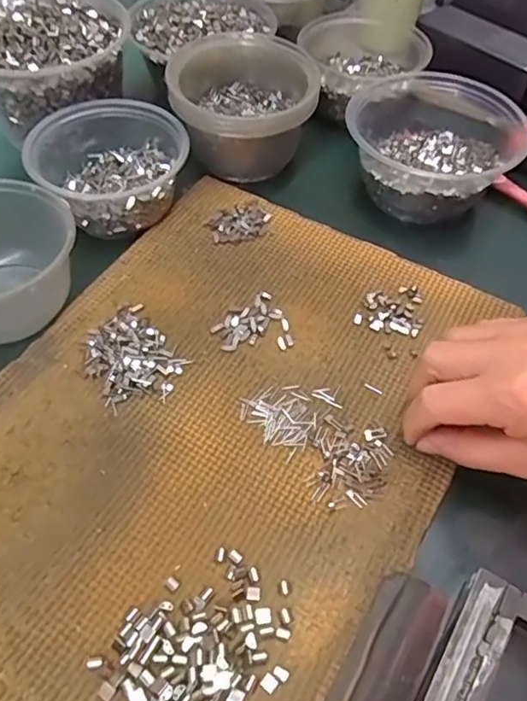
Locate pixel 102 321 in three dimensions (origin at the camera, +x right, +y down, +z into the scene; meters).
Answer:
(-0.105, -0.019, 0.369)

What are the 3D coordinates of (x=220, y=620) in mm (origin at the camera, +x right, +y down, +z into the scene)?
(-20, 128, 267)

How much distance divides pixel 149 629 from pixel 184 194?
1.034 ft

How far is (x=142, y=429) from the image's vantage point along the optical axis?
1.079ft

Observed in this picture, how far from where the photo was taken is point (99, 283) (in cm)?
39.2

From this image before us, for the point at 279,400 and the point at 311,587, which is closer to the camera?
the point at 311,587

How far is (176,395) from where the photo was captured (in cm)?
34.1

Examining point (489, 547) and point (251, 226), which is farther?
point (251, 226)

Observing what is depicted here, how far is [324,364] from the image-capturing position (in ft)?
1.173

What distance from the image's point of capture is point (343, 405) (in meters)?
0.340

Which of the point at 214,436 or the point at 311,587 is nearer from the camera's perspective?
the point at 311,587

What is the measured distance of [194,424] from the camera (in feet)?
1.087

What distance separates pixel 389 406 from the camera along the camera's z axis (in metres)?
0.340

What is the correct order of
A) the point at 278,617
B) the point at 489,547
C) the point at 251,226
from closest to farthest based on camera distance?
the point at 278,617
the point at 489,547
the point at 251,226

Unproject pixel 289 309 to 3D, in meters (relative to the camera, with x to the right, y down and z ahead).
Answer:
(0.018, -0.028, 0.381)

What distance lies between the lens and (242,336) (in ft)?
1.202

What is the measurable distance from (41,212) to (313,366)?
20.7cm

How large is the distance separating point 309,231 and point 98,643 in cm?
30.0

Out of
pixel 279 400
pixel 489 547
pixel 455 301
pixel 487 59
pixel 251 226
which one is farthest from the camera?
pixel 487 59

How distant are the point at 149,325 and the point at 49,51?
0.767 ft

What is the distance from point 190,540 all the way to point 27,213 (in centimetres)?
24.1

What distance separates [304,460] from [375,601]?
81mm

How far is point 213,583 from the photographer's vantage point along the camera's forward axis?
279mm
